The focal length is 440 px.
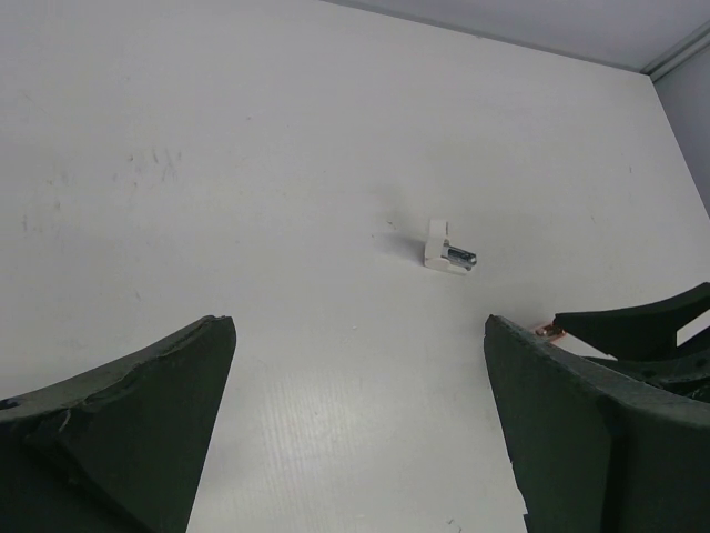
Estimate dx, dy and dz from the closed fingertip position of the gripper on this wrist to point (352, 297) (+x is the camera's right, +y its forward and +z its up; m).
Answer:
(-0.003, 0.264, -0.007)

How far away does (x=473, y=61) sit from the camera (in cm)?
59.6

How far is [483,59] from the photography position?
1.989ft

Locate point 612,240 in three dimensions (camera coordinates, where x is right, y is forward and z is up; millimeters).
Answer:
(355, 595, 42)

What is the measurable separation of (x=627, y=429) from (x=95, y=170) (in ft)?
1.319

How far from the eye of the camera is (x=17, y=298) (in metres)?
0.309

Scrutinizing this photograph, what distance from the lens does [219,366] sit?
138mm

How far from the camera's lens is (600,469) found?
3.03 inches

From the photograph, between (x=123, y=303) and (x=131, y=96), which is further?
(x=131, y=96)

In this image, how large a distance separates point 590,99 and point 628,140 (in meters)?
0.090

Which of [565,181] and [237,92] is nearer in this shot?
[237,92]

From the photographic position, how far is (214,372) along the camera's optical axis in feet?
0.436

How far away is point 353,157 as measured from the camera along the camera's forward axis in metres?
0.465

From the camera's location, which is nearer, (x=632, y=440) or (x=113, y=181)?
(x=632, y=440)

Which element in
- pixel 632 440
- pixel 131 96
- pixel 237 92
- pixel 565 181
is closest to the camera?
pixel 632 440

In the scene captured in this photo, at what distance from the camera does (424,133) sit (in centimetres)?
51.6

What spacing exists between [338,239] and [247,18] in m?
0.266

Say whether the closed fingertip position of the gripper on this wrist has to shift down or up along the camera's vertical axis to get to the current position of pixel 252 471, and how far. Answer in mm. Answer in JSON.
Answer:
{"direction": "down", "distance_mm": 137}

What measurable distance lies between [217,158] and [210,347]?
314 mm

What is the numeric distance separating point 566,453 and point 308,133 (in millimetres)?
414

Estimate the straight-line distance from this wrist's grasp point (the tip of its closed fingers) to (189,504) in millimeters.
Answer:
72

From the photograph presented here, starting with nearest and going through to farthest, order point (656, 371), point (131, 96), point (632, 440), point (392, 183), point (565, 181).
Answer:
1. point (632, 440)
2. point (656, 371)
3. point (131, 96)
4. point (392, 183)
5. point (565, 181)

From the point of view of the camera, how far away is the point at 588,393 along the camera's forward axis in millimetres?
82

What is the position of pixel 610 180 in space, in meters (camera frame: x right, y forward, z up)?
(0.377, 0.637, 0.133)

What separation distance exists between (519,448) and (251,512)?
0.278 meters

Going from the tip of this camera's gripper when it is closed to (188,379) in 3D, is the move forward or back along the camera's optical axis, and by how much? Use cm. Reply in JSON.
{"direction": "back", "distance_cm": 3.7}

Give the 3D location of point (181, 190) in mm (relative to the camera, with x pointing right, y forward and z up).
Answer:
(-153, 380, 71)
